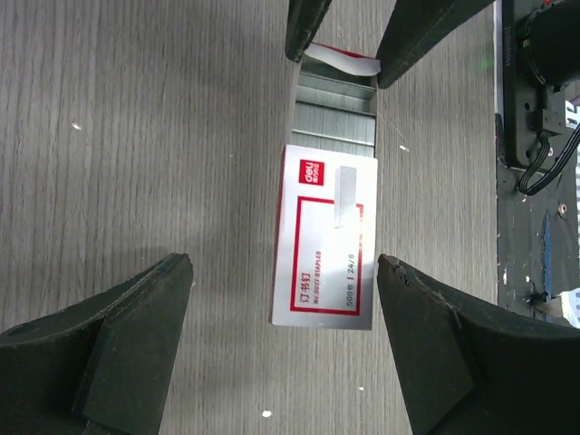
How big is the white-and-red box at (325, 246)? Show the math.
True size ≈ 6.8 cm
Edges: (320, 327), (332, 151)
Apparent size = √((332 - 320)² + (327 - 151)²) = 176 px
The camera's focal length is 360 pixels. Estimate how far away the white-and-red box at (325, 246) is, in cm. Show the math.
Distance = focal length × true size / apparent size = 360 × 6.8 / 176 = 13.9 cm
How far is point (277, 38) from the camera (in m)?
0.208
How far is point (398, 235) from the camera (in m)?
0.237
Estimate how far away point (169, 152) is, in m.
0.178
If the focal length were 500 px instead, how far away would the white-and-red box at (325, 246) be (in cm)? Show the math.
Distance = focal length × true size / apparent size = 500 × 6.8 / 176 = 19.3 cm
